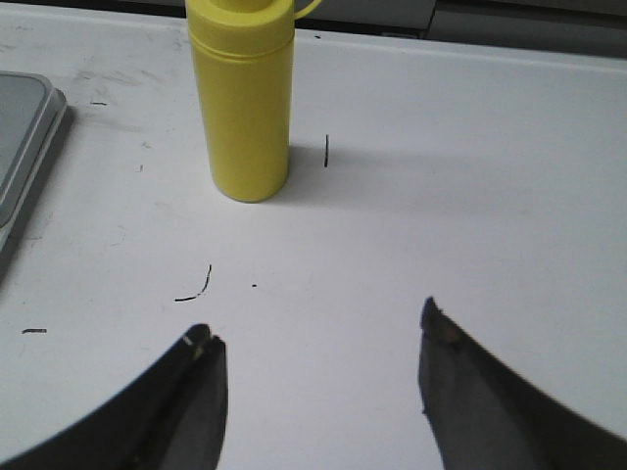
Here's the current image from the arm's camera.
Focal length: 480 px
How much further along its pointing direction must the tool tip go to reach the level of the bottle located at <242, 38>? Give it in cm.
Roughly 18.4 cm.

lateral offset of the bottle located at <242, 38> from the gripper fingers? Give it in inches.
Maybe 1.6 in left.

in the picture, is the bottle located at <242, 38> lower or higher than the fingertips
In the picture, the bottle located at <242, 38> appears higher than the fingertips.

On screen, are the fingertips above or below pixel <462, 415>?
The fingertips appear above pixel <462, 415> in the camera image.

